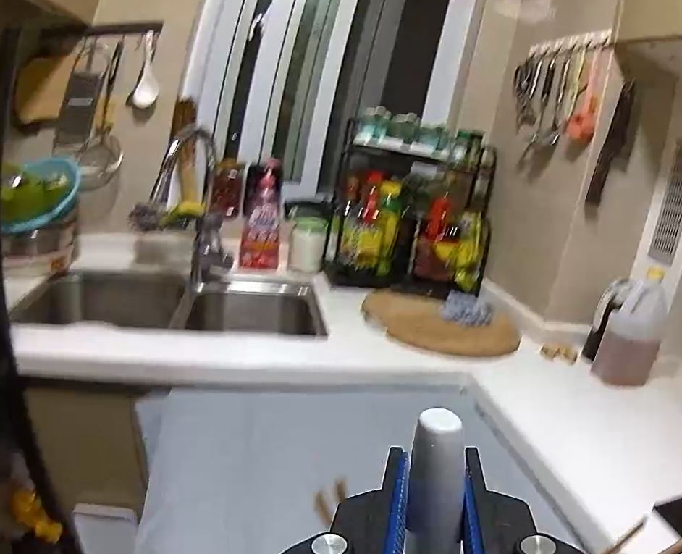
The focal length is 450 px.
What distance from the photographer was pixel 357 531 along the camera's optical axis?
0.262 ft

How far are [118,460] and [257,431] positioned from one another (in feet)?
1.064

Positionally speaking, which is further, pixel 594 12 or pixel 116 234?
pixel 116 234

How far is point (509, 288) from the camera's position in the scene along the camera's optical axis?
3.366 ft

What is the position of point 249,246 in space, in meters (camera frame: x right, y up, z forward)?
(-0.237, 0.082, 1.134)

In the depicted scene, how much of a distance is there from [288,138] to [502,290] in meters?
0.734

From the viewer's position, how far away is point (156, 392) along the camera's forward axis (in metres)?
0.660

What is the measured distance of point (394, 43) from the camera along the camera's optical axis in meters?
1.187

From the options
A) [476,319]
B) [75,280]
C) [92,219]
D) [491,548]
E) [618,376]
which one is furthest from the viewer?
[92,219]

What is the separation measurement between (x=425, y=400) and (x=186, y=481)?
40.5cm

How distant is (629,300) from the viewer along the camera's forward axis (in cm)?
72.8

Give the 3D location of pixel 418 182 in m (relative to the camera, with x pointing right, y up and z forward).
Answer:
(0.202, 0.259, 1.175)

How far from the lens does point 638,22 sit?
24.21 inches

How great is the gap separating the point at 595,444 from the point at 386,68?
112.0 cm

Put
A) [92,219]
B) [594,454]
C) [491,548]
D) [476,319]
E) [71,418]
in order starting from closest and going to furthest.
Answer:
[491,548], [594,454], [71,418], [476,319], [92,219]

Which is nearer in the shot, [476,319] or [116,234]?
[476,319]

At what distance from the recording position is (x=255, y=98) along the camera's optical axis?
1.199 meters

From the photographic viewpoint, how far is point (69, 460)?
0.666m

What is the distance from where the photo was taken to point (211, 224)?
1025mm

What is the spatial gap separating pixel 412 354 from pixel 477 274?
1.479 feet

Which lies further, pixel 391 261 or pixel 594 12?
pixel 391 261

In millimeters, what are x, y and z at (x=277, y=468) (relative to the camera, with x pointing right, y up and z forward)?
(-87, -234, 519)

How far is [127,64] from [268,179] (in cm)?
53.6
